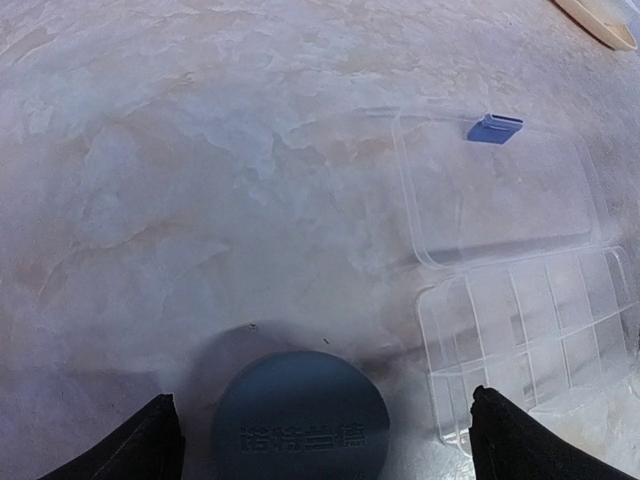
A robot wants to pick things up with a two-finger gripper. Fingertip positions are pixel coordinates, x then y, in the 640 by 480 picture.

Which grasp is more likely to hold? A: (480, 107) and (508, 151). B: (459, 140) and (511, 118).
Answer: A

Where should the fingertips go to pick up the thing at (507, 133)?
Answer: [[475, 95], [514, 166]]

